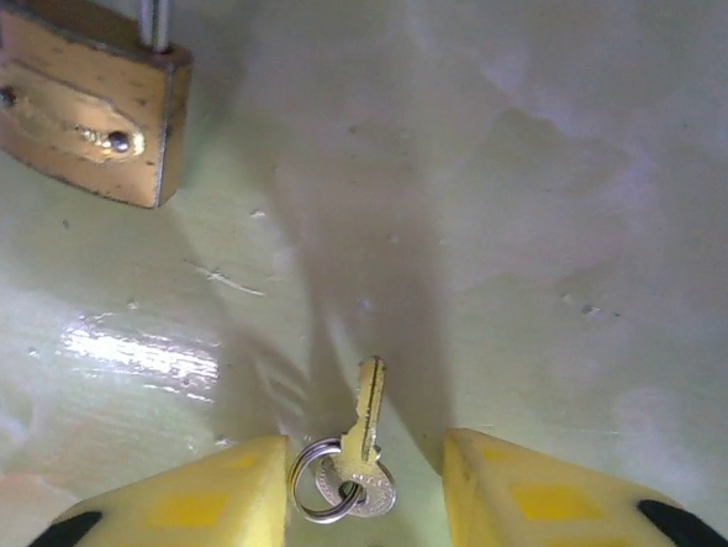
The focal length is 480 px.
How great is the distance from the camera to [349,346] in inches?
3.60

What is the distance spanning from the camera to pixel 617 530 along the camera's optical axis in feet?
0.195

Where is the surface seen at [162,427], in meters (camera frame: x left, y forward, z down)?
(0.040, 0.095, 0.031)

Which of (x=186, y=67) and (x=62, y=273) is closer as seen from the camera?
(x=186, y=67)

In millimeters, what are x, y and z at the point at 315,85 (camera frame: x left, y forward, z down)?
(9, 85, -33)

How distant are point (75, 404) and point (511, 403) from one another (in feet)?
0.282

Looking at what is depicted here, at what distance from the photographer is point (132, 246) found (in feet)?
0.295

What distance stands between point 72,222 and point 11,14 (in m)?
0.038

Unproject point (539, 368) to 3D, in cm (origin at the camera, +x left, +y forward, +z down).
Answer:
(-3.3, 9.1, 1.8)

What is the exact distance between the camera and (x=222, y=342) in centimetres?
9.2

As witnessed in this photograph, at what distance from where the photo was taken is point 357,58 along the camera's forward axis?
0.084m

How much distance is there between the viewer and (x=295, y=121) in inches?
3.37

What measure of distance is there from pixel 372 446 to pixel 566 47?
0.081 metres

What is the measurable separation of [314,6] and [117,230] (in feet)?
0.178

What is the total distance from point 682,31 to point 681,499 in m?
0.087

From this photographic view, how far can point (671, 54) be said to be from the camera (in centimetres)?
8.2

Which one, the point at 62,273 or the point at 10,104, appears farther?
the point at 62,273

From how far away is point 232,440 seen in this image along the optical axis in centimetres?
9.5

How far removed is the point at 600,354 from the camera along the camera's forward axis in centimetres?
9.0

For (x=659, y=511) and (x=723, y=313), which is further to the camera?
(x=723, y=313)

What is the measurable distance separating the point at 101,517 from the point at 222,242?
4.7cm
